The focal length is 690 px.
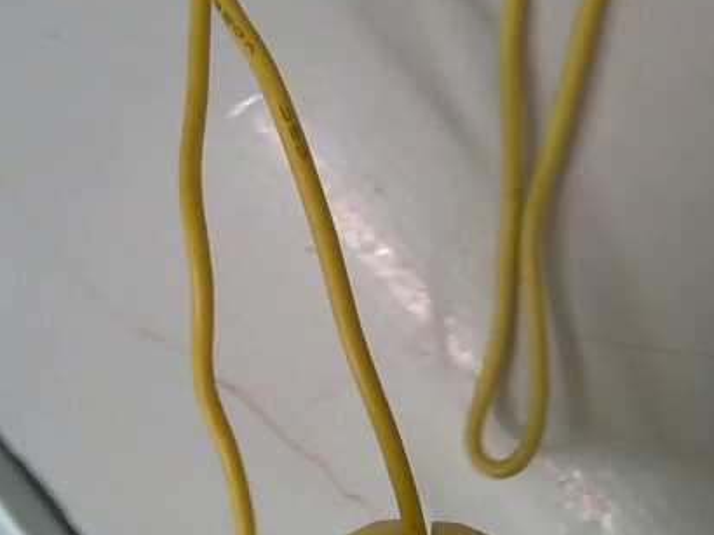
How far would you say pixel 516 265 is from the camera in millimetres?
107

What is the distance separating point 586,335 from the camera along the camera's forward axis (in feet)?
0.344

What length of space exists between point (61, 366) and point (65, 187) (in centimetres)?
4.1

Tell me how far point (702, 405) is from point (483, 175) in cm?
4.9

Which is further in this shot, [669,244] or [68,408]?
[68,408]

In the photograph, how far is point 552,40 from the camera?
0.100 m

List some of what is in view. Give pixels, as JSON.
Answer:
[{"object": "yellow cable", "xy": [340, 297]}]

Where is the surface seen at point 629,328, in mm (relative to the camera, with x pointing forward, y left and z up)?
(102, -42, -9)

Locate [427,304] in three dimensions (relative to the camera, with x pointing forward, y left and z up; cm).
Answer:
(11.6, -1.2, -0.6)

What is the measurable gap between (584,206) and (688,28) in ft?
0.091

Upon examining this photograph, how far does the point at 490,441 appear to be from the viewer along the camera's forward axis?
0.378 ft

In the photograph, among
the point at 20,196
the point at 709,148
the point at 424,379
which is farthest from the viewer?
the point at 20,196

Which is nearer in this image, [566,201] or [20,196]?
[566,201]

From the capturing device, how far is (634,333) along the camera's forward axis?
10.1 cm

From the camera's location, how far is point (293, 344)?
0.130 metres

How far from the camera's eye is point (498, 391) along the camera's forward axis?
0.113 metres

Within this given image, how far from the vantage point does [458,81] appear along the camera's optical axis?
0.353ft

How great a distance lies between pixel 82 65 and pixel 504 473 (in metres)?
0.111
